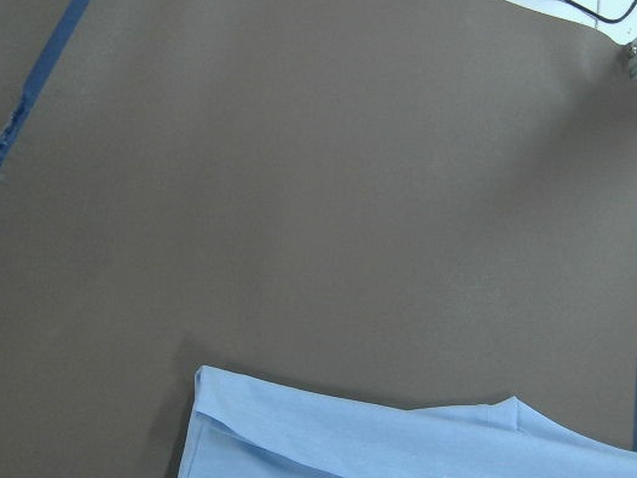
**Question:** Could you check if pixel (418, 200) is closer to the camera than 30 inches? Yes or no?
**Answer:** yes

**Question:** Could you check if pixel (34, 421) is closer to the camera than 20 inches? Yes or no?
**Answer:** yes

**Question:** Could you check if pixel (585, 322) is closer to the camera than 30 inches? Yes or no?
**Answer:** yes

